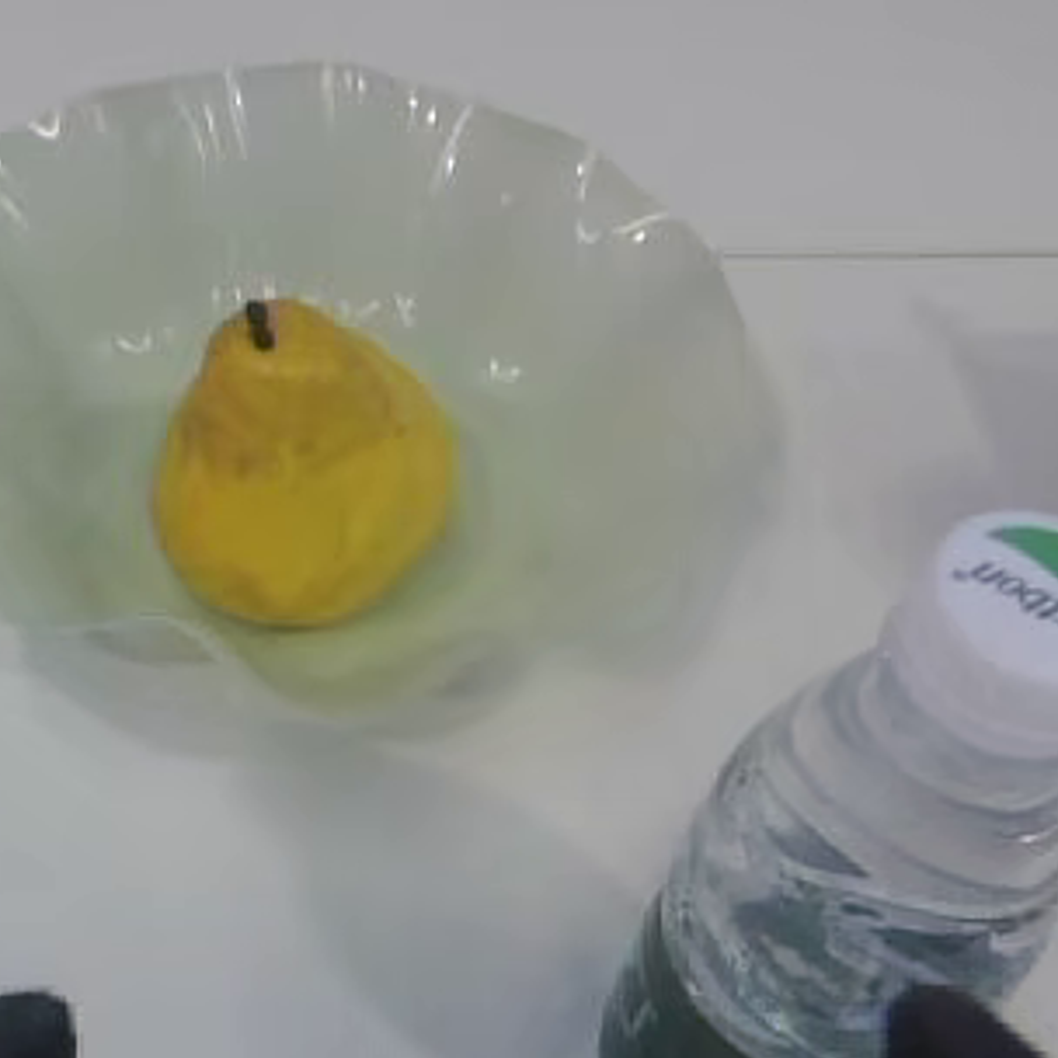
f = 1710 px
**Question:** To slide the yellow pear toward the centre of the photo, which side of it should you push on, right or left?
**Answer:** left

**Question:** To tow the yellow pear toward the nearer side edge of the picture, do you pull it left?
**Answer:** yes

**Question:** Which is more likely to get stuck when fed through a small hole, the pale green plate at pixel (85, 248) or the yellow pear?
**Answer:** the pale green plate

**Question:** Which would leave more of the scene visible when the robot holds it up to its camera, the yellow pear or the pale green plate at pixel (85, 248)?
**Answer:** the yellow pear

